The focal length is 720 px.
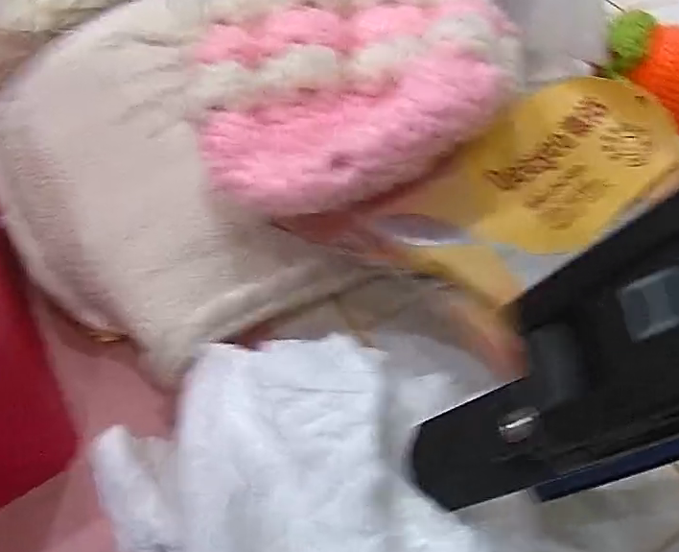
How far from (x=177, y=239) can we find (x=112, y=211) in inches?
0.79

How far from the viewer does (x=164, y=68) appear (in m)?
0.195

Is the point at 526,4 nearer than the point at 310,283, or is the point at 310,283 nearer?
the point at 310,283

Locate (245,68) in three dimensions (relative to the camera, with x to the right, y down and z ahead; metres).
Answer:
(-0.025, -0.056, 0.185)

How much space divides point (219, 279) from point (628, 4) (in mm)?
217

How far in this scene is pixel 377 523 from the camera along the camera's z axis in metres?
0.118

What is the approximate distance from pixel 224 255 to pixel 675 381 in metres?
0.121

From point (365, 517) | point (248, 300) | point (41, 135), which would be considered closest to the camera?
point (365, 517)

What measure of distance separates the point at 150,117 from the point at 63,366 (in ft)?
0.233

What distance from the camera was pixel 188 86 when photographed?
0.189m

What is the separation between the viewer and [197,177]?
0.178 meters

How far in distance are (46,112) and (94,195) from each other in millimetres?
41

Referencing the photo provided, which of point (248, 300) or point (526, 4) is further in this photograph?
point (526, 4)

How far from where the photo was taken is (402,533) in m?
0.118

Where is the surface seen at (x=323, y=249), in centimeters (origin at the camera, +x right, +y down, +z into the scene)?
(-0.4, -0.7, 17.4)

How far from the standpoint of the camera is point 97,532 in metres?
0.154

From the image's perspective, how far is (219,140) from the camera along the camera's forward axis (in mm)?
176

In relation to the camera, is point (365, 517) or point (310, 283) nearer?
point (365, 517)

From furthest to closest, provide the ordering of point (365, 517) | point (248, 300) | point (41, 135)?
point (41, 135) > point (248, 300) > point (365, 517)

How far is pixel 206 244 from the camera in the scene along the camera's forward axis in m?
0.173

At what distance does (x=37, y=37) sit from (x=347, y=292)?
143 mm

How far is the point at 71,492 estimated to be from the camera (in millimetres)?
162

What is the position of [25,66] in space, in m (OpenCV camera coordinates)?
(-0.103, -0.074, 0.216)
